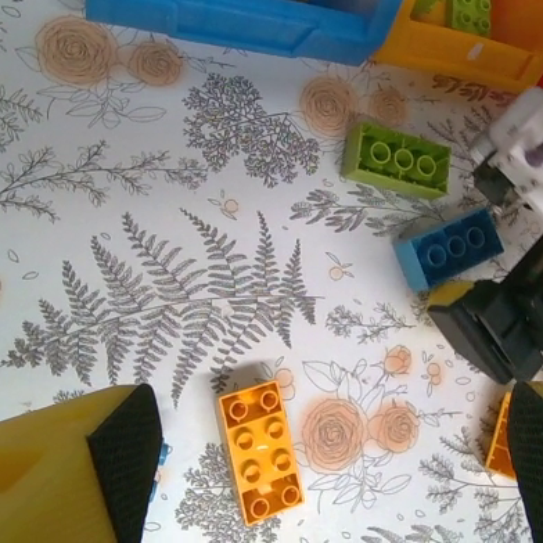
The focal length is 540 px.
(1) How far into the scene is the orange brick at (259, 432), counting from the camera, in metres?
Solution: approx. 0.269 metres
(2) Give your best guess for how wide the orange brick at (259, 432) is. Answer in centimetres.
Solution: approx. 3.2 centimetres
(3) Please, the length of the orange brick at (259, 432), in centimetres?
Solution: approx. 6.3 centimetres
